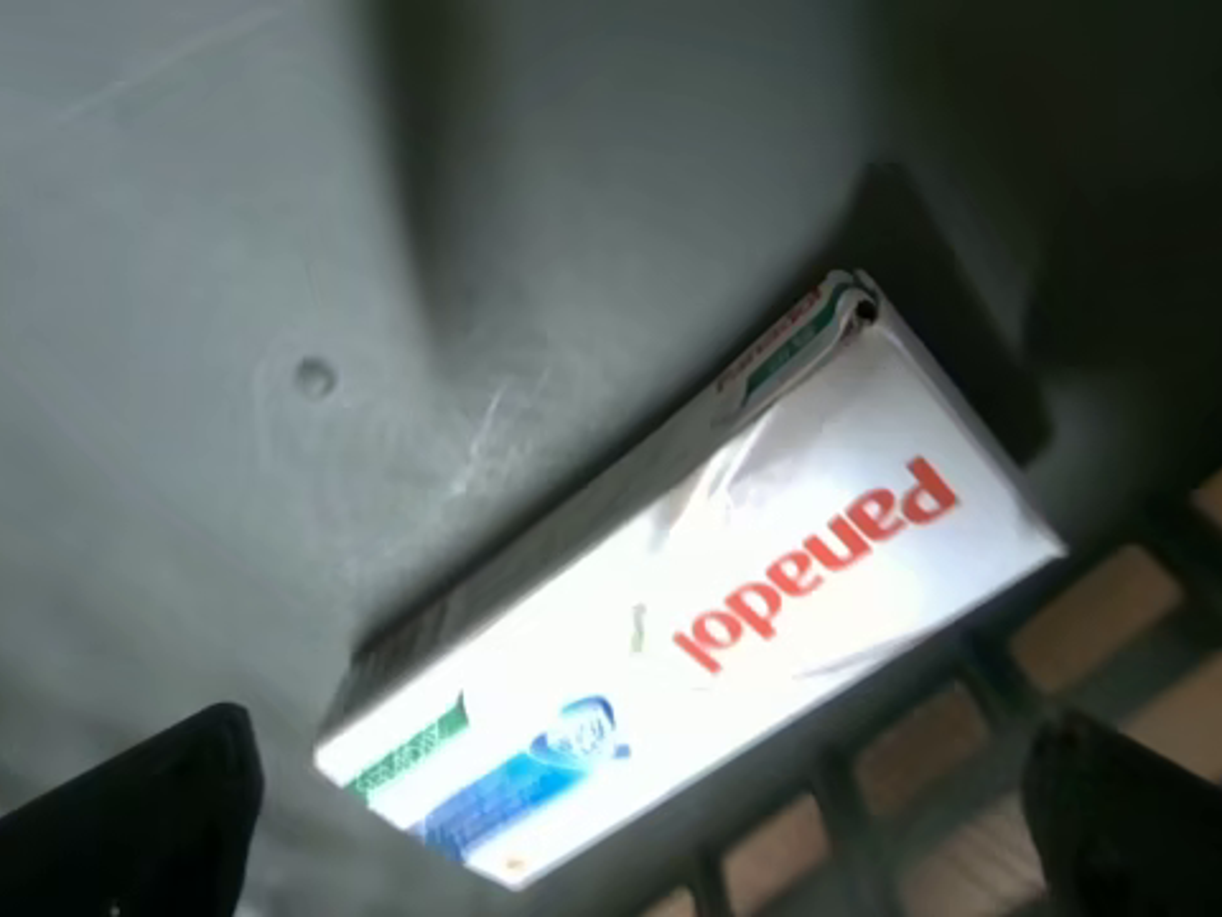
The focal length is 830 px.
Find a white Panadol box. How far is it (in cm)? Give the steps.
Location: (703, 612)
Edges: (574, 495), (760, 737)
Span in pixels = sqrt((760 - 574)^2 + (737 - 495)^2) = 305 px
Real span ≈ 5.2 cm
Distance from the camera = focal length * real span / span in pixels = 830 * 5.2 / 305 = 14.2 cm
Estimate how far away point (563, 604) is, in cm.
13.1
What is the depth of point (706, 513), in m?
0.12
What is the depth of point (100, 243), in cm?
12.7
